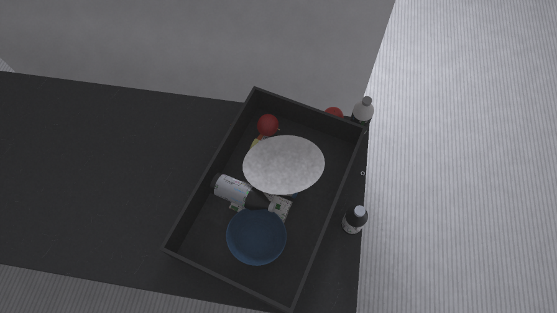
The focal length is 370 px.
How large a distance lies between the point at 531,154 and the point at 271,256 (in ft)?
5.560

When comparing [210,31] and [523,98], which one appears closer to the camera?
[210,31]

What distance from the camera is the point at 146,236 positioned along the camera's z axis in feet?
3.767

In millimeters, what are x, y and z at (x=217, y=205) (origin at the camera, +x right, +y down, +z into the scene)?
(-198, 160, 1185)

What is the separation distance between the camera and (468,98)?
2147 mm

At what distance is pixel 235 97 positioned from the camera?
187.7 cm

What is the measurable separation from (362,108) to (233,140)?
431mm

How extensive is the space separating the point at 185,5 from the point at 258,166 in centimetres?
70.2

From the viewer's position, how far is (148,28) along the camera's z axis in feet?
4.975

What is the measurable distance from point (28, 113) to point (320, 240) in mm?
1162

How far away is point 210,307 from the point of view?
1683 mm

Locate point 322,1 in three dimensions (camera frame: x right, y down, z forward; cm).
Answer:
(14.9, -52.9, 125.1)

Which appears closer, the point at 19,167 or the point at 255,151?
the point at 255,151

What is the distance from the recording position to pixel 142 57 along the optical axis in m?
1.701

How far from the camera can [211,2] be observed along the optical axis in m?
1.335

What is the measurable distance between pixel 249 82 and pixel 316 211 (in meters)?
0.816

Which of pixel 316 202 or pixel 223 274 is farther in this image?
pixel 316 202

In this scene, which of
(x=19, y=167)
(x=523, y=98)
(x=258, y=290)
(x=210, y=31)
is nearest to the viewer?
(x=258, y=290)

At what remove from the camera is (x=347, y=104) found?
1.763 meters

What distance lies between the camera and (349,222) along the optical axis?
3.437 feet

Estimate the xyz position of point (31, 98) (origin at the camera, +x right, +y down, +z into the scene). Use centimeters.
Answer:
(-93.1, -21.9, 138.3)

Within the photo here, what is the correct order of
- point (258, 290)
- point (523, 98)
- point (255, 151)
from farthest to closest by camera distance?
point (523, 98)
point (255, 151)
point (258, 290)

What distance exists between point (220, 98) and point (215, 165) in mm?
830
